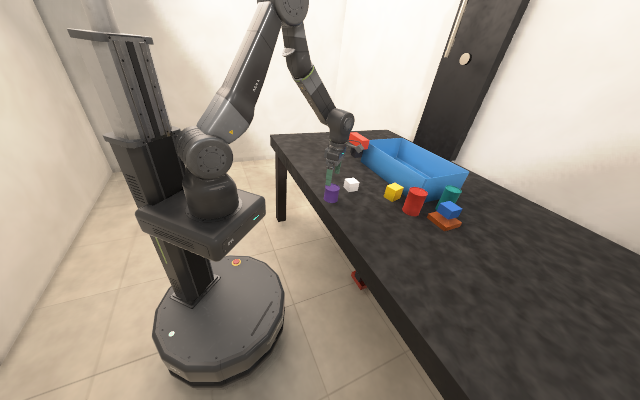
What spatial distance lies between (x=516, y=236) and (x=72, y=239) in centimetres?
254.0

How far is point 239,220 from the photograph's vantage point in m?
0.68

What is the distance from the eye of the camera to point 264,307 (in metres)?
1.03

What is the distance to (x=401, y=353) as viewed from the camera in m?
1.15

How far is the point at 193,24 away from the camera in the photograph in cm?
194.1

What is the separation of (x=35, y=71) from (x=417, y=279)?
2.51m

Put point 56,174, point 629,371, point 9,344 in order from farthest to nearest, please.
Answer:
point 56,174, point 9,344, point 629,371

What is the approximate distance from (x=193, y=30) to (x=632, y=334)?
2981 millimetres

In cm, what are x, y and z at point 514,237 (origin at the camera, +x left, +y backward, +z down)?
(-75.3, -87.1, 14.5)

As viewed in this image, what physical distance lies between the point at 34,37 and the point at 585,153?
3.22 m

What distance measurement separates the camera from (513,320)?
22.86 inches

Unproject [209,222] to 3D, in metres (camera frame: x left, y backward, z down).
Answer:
(0.318, -0.648, 0.065)

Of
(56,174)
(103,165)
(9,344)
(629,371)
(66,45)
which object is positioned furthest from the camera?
(103,165)

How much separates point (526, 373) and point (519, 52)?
1.39 meters

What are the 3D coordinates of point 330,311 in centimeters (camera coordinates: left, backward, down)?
(-6.1, -130.2, 64.5)

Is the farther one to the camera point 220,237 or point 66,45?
point 66,45

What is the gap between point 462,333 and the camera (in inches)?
21.23

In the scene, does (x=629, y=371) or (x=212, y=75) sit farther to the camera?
(x=212, y=75)

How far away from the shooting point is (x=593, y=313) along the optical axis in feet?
2.04

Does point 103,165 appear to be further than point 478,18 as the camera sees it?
Yes

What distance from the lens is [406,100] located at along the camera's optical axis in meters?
1.79

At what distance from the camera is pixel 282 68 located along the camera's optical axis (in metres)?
2.41

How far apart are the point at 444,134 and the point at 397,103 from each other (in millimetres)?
575
